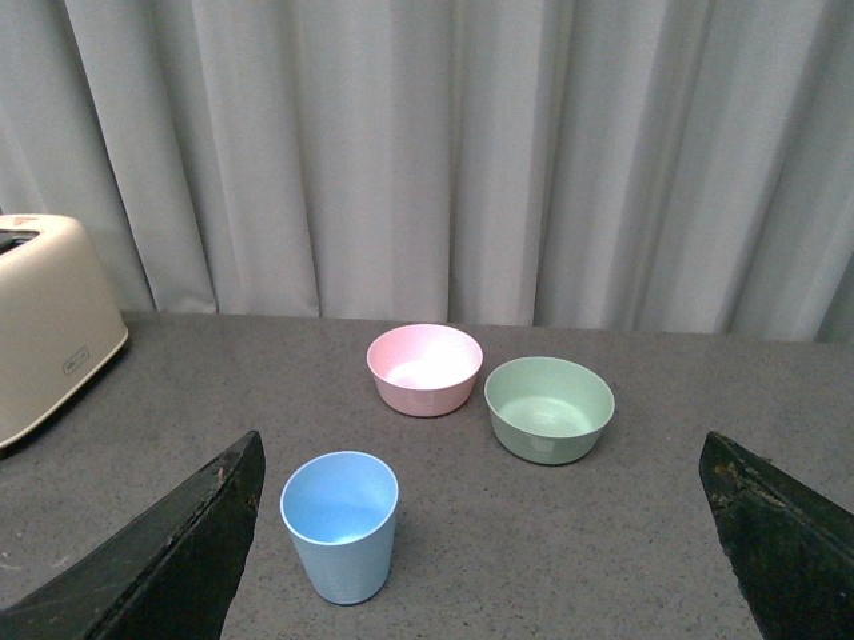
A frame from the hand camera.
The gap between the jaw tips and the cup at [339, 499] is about 13 inches.
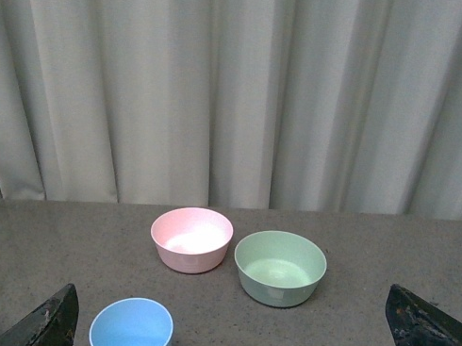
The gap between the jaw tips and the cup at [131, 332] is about 13 inches.
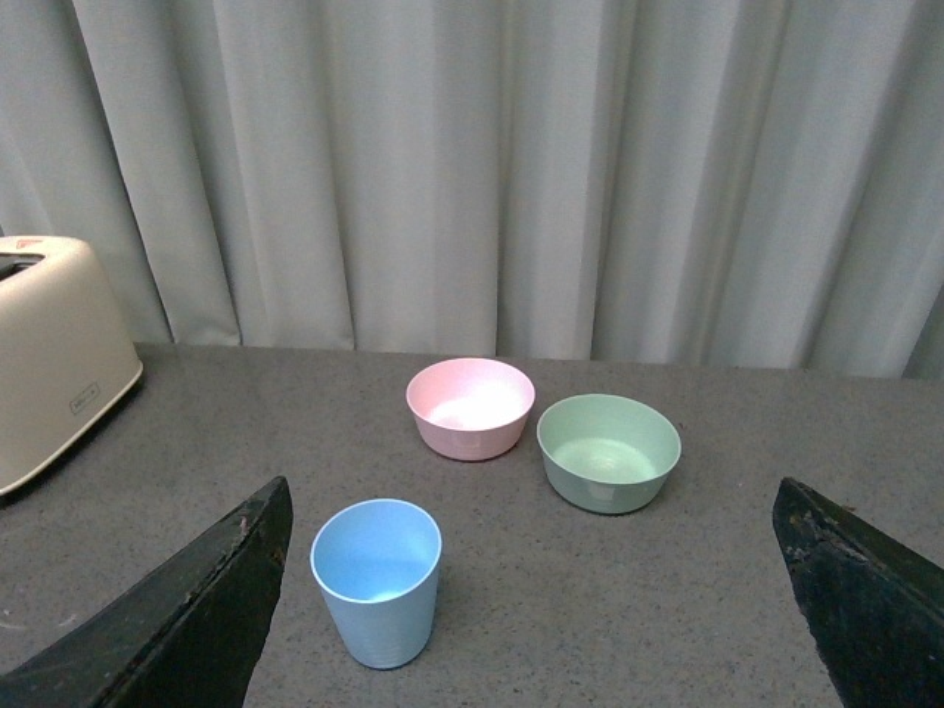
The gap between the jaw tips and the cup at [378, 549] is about 13 inches.
